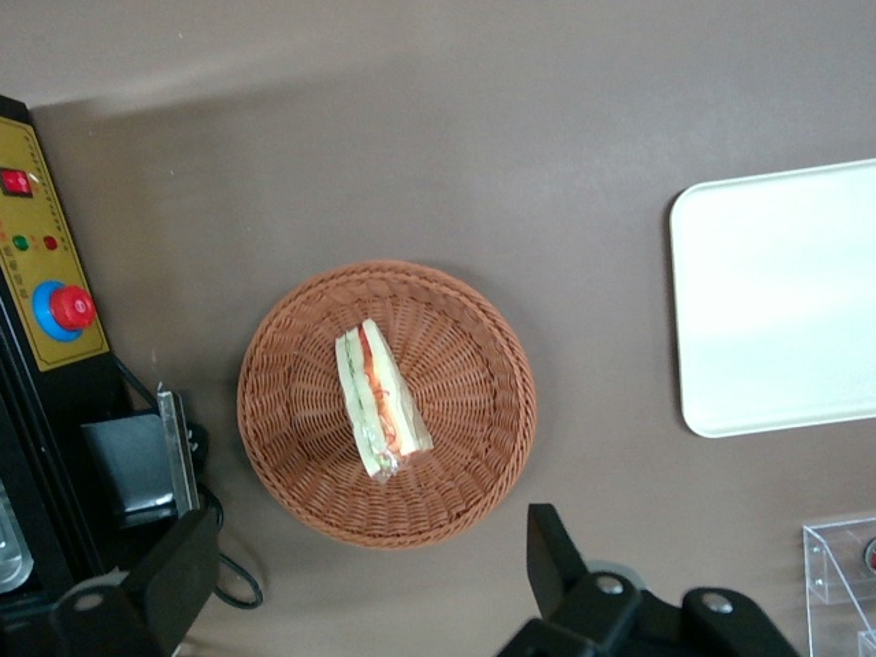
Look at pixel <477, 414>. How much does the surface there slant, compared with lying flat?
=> 5°
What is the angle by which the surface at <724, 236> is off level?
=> 0°
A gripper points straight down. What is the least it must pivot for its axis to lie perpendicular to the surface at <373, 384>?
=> 40°
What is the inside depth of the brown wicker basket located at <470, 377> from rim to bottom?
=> 4 cm
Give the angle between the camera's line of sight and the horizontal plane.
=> 80°
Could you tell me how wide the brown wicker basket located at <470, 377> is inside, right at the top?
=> 28 cm
